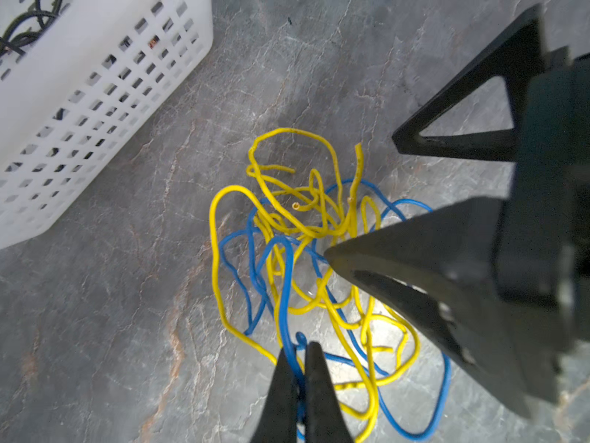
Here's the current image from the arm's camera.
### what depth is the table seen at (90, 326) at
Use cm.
about 19.0 centimeters

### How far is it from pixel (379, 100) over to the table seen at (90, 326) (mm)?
about 268 millimeters

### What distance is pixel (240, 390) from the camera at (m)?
about 0.187 meters

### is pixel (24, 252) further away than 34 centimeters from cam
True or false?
false

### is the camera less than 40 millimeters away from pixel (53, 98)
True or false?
false

